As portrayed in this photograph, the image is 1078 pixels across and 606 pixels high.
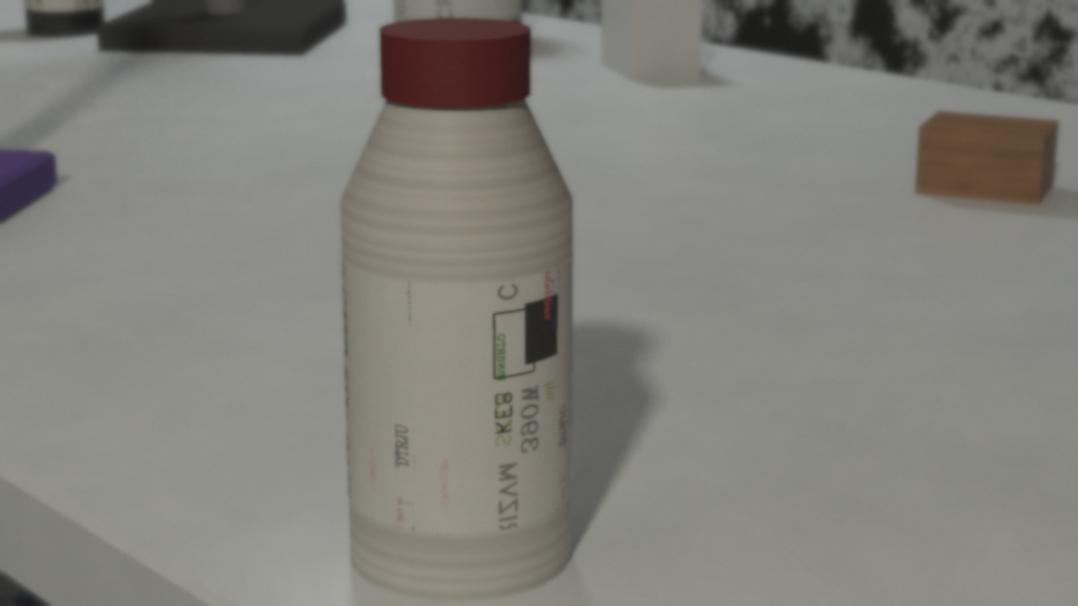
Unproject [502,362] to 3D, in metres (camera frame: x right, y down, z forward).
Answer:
(-0.007, 0.012, 0.374)

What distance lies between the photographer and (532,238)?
0.371 metres

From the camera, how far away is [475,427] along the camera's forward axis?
377mm

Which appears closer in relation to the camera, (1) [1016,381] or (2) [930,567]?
(2) [930,567]

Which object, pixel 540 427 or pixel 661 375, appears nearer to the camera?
pixel 540 427

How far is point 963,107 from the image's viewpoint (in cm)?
89.4

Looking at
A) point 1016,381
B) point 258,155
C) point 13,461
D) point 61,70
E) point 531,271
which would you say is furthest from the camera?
point 61,70

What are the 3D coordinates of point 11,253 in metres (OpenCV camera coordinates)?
(-0.177, -0.017, 0.642)

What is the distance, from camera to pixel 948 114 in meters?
0.743

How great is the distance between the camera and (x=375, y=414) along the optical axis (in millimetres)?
382

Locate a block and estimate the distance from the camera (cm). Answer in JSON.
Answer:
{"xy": [986, 156], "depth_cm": 71.3}

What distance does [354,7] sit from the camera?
3.967 ft

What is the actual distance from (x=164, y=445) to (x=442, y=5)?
0.608m

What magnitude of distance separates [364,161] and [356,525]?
0.077 meters

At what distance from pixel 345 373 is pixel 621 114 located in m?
0.501

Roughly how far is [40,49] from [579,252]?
510mm

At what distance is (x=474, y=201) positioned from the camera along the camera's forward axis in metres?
0.366

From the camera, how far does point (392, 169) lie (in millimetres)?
370
